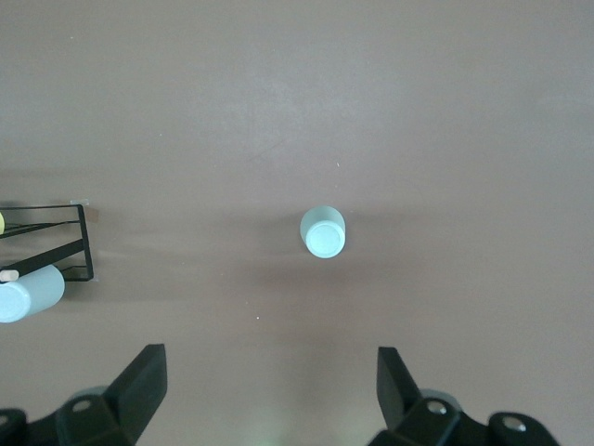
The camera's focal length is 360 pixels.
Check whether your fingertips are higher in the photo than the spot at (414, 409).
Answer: Yes.
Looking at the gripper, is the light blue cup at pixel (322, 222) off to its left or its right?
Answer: It's right for the light blue cup at pixel (322, 222).
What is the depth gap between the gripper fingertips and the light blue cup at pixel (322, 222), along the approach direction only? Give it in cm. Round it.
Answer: It's 36 cm.
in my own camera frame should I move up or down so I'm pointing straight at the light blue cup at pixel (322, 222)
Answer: I'd say up.
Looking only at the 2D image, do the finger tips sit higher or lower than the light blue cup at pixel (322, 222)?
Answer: The finger tips are lower in the 2D image.
